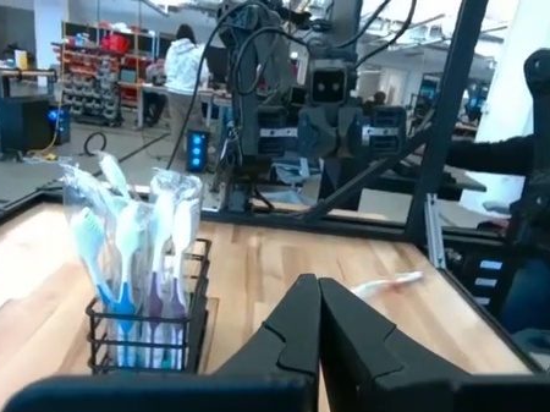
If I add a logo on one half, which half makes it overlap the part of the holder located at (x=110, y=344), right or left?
left
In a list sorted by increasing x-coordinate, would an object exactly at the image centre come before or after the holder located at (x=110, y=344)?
after
